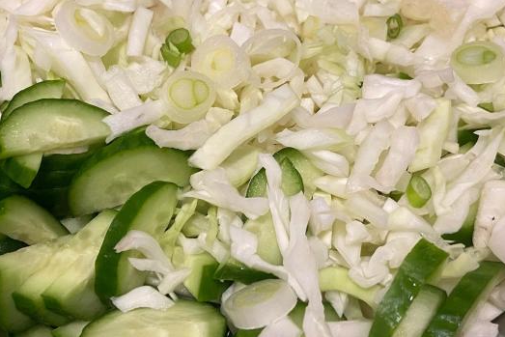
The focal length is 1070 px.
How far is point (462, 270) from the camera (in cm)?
29.2
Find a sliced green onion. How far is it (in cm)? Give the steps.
Pixel: (222, 62)
Endpoints: (198, 47), (247, 77)
Size in the image = √((247 - 198)² + (77 - 47)²) = 57 px
True size ≈ 1.8 cm
Distance from the camera = focal length × true size / size in the image = 1070 × 1.8 / 57 = 33.8 cm
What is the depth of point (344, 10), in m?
0.333
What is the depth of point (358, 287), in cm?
29.3
